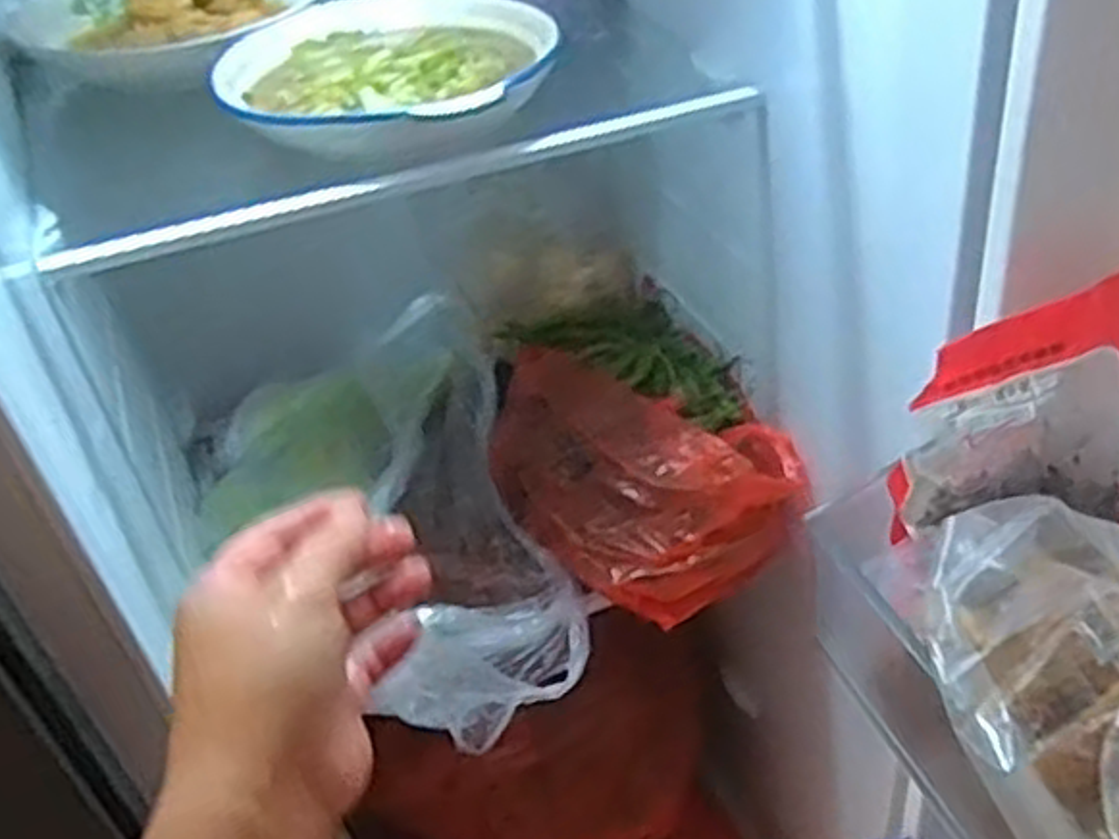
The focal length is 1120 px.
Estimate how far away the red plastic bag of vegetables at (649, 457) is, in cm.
80.1
